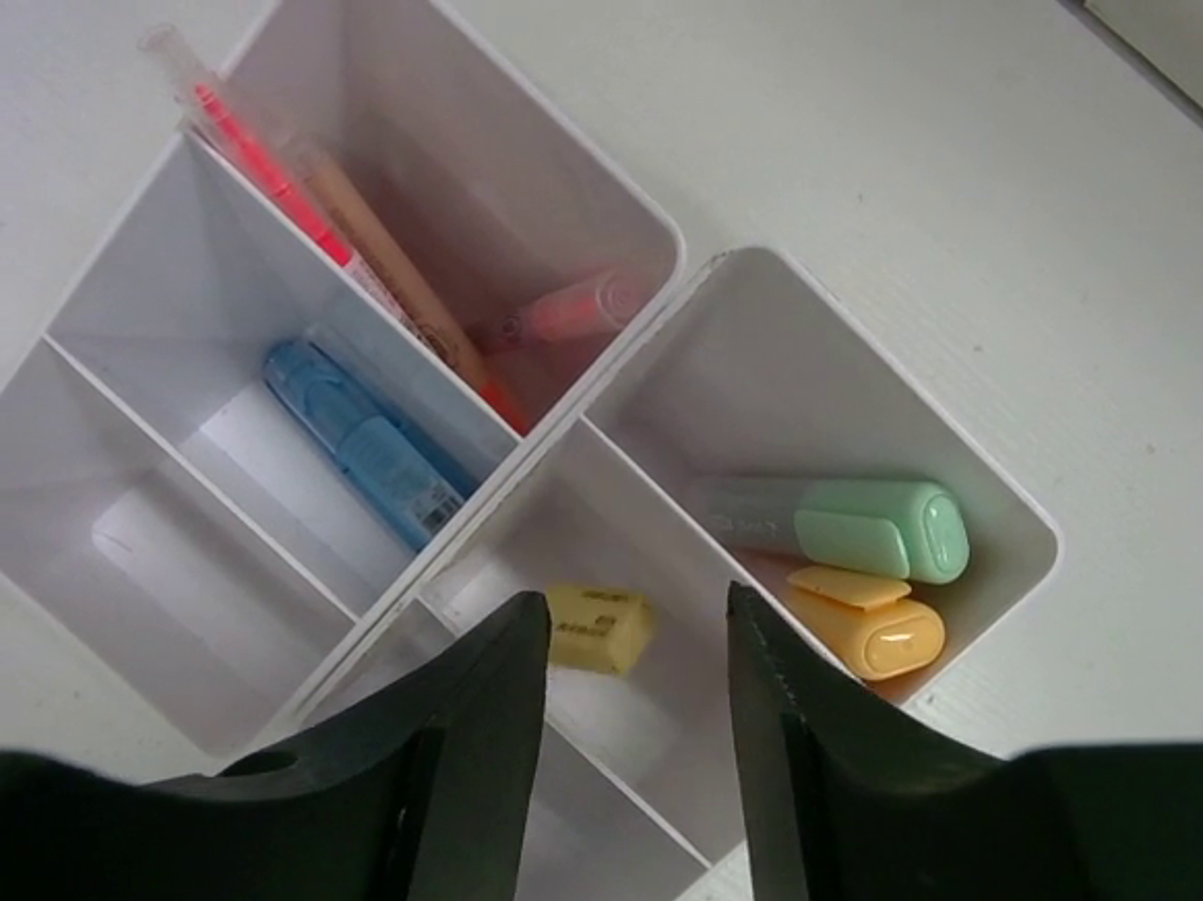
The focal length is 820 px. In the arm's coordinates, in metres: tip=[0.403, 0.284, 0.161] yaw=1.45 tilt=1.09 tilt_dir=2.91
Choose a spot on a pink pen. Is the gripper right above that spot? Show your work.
Pink pen: pixel (199, 91)
Going straight down, the gripper lands at: (575, 633)
Gap right in the picture ≈ -0.085 m
Gap up in the picture ≈ 0.098 m
Picture right, in the arm's axes = (cos(yaw), sin(yaw)) = (cos(1.45), sin(1.45)) = (0.121, 0.993)
Picture up, in the arm's axes = (-sin(yaw), cos(yaw)) = (-0.993, 0.121)
Move = gap right · picture right + gap up · picture up = -0.085 · (0.121, 0.993) + 0.098 · (-0.993, 0.121) = (-0.108, -0.073) m
Target = tip + move = (0.403, 0.284) + (-0.108, -0.073) = (0.295, 0.211) m
Length of the move = √((-0.108)² + (-0.073)²) = 0.130 m
Lined up (within 0.02 m)? 0.130 ≥ 0.02, so no
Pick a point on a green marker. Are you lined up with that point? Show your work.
Green marker: pixel (860, 525)
Going straight down, the gripper lands at: (575, 633)
Gap right in the picture ≈ 0.056 m
Gap up in the picture ≈ 0.021 m
Picture right, in the arm's axes = (cos(yaw), sin(yaw)) = (cos(1.45), sin(1.45)) = (0.121, 0.993)
Picture up, in the arm's axes = (-sin(yaw), cos(yaw)) = (-0.993, 0.121)
Move = gap right · picture right + gap up · picture up = 0.056 · (0.121, 0.993) + 0.021 · (-0.993, 0.121) = (-0.014, 0.058) m
Target = tip + move = (0.403, 0.284) + (-0.014, 0.058) = (0.389, 0.342) m
Length of the move = √((-0.014)² + 0.058²) = 0.060 m
Lined up (within 0.02 m)? 0.060 ≥ 0.02, so no
